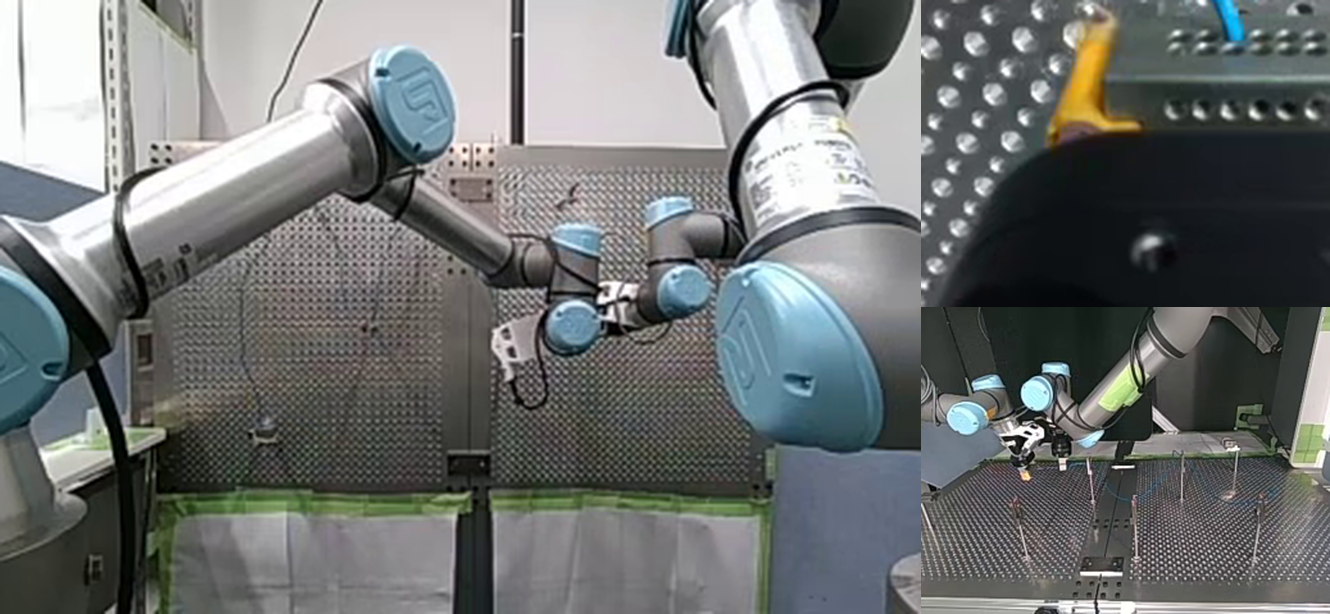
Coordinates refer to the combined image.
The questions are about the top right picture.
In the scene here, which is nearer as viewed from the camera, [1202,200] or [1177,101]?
[1202,200]

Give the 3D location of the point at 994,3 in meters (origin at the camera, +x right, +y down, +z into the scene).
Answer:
(-0.045, -0.052, 0.291)

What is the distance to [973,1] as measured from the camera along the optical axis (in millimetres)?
293

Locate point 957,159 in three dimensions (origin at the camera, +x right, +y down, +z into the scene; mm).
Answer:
(-67, 3, 336)

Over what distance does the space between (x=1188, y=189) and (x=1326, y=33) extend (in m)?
0.05

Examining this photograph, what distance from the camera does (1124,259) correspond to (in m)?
0.08

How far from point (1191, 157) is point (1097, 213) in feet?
0.05

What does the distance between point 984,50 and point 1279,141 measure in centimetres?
22.6

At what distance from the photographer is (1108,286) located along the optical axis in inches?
2.95

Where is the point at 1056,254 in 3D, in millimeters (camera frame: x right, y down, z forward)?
(-7, 10, 79)

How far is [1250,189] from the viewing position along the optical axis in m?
0.09

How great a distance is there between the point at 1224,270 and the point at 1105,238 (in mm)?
13

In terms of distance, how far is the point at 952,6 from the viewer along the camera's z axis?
0.30 metres

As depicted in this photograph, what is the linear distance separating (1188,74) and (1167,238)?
43 millimetres

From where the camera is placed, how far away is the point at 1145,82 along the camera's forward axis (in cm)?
11.8

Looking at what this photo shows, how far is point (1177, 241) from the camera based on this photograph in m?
0.08

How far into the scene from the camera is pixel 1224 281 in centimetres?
7.4

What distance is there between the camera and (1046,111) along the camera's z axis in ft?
1.01

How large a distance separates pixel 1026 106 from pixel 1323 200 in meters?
0.23
